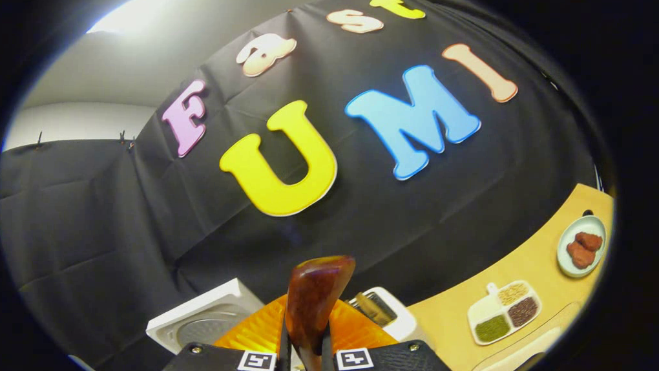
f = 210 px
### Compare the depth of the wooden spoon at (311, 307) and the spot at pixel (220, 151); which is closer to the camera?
The wooden spoon at (311, 307)

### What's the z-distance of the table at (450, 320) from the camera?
~0.308m

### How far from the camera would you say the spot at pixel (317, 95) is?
~0.573m

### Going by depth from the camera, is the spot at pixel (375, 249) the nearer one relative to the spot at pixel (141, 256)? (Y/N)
Y

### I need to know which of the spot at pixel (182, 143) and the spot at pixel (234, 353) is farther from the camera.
The spot at pixel (182, 143)

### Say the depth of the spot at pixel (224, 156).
~0.614m

